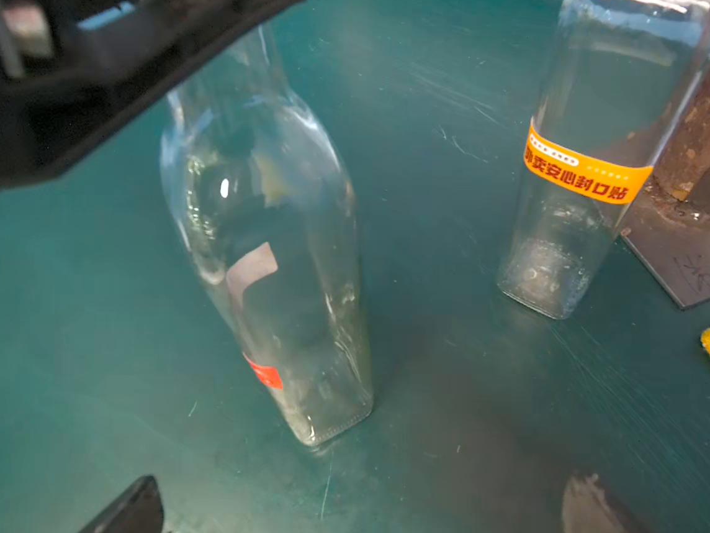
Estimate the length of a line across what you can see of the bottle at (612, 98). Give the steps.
True size ≈ 5.5 cm
Edge pixels: (551, 65), (671, 131)
Size in pixels = √((671 − 551)² + (131 − 65)²) = 137 px
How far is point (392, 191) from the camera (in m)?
0.381
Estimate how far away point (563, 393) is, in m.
0.266
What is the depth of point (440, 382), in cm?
28.1
